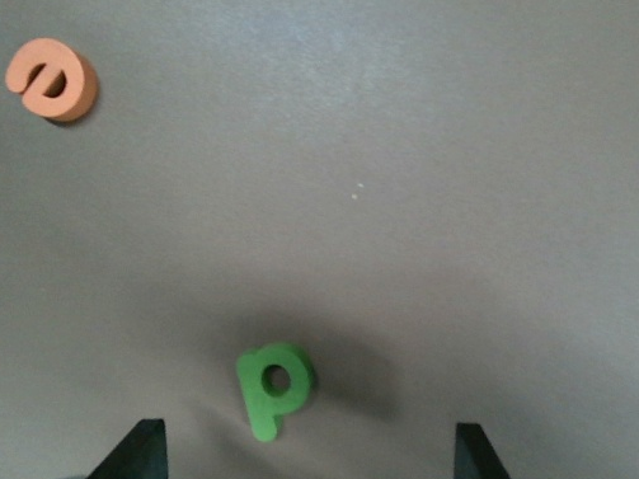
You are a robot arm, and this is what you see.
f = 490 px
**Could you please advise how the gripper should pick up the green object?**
Grip its sides gently

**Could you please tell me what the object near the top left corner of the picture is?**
An orange letter "e"

**Is the gap between the camera and the green letter at [273, 388] smaller than 400 mm?**
Yes

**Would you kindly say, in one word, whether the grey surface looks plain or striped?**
Plain

**How far are the green letter at [273, 388] and the spot at pixel [496, 183] from each other, in millimetres? Use a full sentence.**
The distance from the green letter at [273, 388] to the spot at pixel [496, 183] is 107 mm.

**does the spot at pixel [597, 29] sit further than 70 mm away from the lens**
Yes

